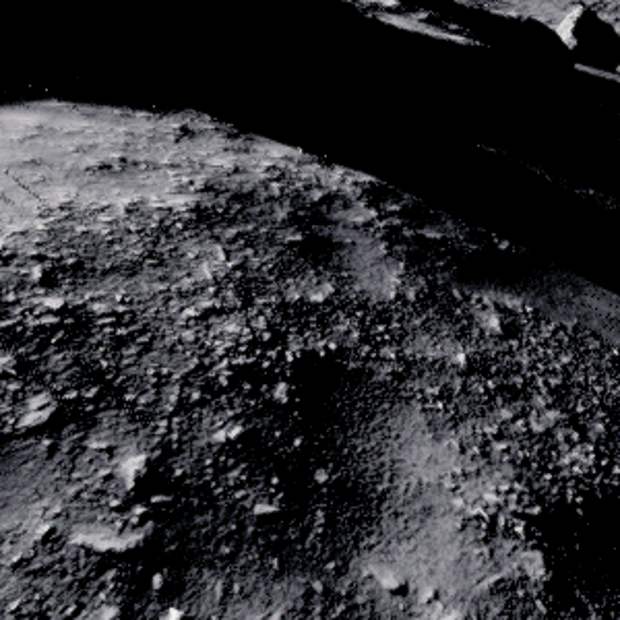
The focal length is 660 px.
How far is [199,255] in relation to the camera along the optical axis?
3302 mm

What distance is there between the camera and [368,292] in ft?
11.8

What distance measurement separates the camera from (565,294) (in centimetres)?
457

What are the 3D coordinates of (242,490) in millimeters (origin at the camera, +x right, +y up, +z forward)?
(-219, -541, 2101)

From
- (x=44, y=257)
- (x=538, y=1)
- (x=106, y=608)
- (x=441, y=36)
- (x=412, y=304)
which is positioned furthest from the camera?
(x=538, y=1)

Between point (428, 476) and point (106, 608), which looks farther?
point (428, 476)

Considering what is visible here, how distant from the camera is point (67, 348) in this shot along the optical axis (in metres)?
2.35

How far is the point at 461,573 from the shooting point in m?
2.15

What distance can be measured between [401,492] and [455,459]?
35 centimetres

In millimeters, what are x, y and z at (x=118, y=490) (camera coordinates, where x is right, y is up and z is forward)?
(-558, -507, 1925)

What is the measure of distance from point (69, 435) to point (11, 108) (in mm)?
3829

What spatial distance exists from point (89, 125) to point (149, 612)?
4.11 meters

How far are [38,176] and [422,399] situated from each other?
2423mm

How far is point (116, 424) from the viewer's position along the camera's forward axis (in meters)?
2.13

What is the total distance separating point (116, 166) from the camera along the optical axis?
4123mm

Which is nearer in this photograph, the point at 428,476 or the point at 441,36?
the point at 428,476

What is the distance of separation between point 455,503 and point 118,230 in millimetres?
1973

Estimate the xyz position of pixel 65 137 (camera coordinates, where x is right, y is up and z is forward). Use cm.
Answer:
(-175, 123, 443)

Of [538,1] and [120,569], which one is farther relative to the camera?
[538,1]

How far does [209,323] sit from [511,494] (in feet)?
4.31

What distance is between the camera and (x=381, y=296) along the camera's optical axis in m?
3.60

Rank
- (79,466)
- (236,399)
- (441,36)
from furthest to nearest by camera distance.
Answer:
1. (441,36)
2. (236,399)
3. (79,466)

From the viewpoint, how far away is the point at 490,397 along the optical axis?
3.09 m
